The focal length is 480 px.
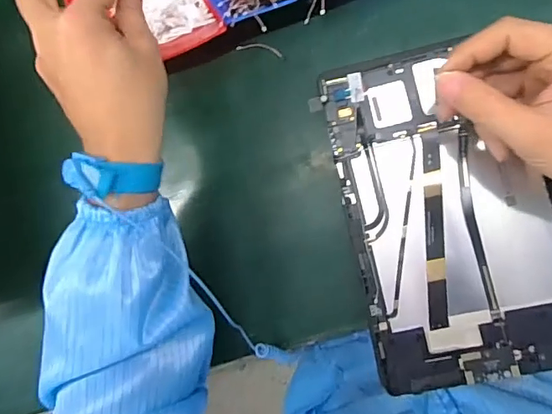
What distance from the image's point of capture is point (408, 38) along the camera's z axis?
380 mm

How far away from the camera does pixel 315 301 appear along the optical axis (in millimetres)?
395

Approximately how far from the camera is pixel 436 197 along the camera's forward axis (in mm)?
344

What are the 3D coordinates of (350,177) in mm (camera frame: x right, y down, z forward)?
(59, -25, 365)

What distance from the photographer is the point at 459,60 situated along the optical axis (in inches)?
10.03

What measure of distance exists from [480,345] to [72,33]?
0.342 metres

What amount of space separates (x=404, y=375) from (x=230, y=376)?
3.245 ft

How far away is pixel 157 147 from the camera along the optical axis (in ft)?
1.091

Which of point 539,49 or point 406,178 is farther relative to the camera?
point 406,178

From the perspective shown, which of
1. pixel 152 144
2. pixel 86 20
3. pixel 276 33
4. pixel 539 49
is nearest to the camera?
pixel 539 49

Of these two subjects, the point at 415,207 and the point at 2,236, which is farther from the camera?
the point at 2,236

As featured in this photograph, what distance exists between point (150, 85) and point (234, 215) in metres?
0.146

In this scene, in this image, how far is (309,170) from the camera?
1.300 ft

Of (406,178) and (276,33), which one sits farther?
(276,33)

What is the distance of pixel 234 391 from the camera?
1.270 meters

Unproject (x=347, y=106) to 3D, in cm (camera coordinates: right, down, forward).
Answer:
(5.7, -8.0, 36.2)

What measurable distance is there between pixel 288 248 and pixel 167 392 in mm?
132

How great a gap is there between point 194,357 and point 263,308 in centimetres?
6.7

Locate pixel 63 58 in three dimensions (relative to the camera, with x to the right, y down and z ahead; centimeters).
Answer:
(-13.2, -9.6, 30.6)

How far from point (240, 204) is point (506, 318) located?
0.742ft

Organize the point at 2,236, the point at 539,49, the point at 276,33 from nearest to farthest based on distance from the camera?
the point at 539,49
the point at 276,33
the point at 2,236

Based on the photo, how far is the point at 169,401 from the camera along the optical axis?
0.359m

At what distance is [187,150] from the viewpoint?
1.435 feet
